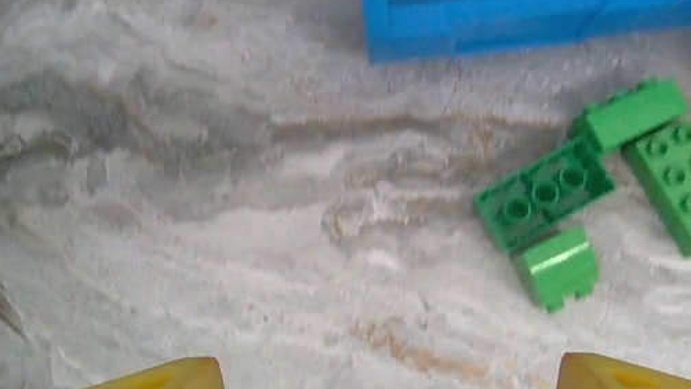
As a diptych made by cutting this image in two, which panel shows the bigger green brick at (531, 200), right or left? right
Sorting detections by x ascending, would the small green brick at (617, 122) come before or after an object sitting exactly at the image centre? after
